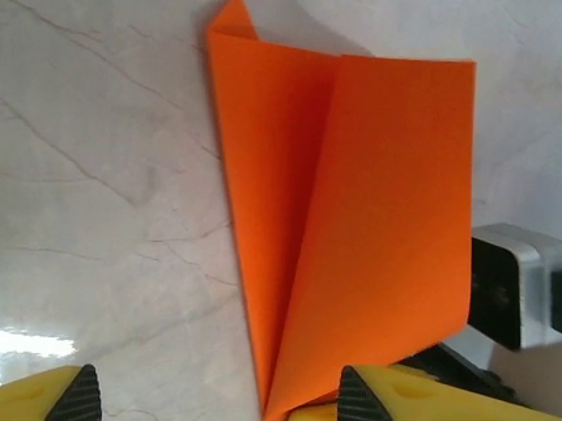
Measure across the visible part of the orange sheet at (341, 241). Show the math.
Real size ≈ 6.7 cm
Opposite edges: (239, 254), (470, 225)
Size in the image = sqrt((470 - 239)^2 + (254 - 225)^2) = 233 px
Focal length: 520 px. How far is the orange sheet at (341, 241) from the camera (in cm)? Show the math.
Distance = focal length * real size / size in the image = 520 * 6.7 / 233 = 15.0 cm
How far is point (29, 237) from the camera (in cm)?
11.6
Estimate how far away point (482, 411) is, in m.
0.071
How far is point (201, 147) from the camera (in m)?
0.139
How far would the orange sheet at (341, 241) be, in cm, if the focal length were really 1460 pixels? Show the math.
Distance = focal length * real size / size in the image = 1460 * 6.7 / 233 = 42.0 cm
